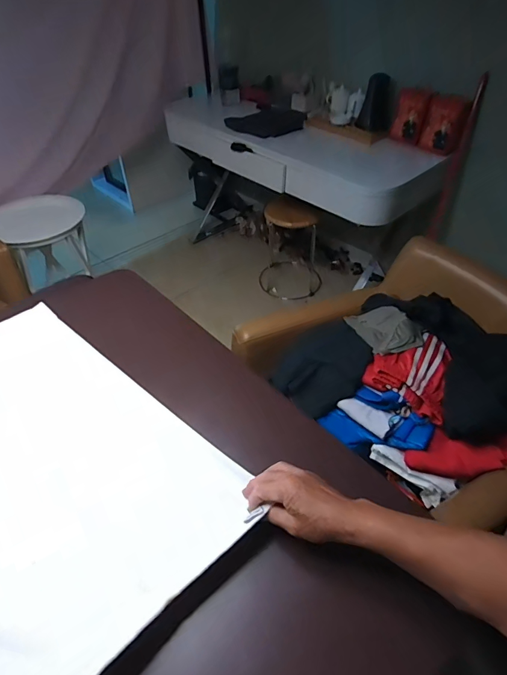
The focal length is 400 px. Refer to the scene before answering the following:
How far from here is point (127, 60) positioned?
6.834 feet

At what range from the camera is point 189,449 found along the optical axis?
646mm

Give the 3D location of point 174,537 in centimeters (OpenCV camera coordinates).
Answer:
(-11.2, 28.3, 56.0)

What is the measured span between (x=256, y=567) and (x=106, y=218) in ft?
8.483

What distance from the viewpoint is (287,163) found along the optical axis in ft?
5.277

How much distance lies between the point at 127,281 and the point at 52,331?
0.697 ft

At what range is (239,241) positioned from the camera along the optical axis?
2.440 meters

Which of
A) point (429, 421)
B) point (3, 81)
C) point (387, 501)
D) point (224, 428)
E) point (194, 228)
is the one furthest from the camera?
point (194, 228)

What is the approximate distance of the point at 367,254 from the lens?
207.3 cm

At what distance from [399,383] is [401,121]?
1341 millimetres

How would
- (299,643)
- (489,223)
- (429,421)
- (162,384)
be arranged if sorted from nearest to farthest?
(299,643)
(162,384)
(429,421)
(489,223)

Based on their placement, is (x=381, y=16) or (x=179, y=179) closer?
(x=381, y=16)

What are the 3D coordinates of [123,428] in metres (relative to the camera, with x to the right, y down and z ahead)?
(-0.226, 0.159, 0.691)

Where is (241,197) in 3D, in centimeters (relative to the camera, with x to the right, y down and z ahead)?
(-7.4, -84.7, 239.1)

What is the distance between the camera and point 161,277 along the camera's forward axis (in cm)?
238.8

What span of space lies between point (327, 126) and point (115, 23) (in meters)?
1.170

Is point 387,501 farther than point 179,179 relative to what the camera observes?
No

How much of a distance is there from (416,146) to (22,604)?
186.6 centimetres

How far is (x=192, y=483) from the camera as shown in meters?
0.609

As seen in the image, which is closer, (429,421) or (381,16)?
(429,421)

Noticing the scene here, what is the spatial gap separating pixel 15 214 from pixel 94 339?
124.7 cm

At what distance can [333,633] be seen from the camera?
1.627ft

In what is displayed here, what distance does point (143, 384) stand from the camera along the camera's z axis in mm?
741
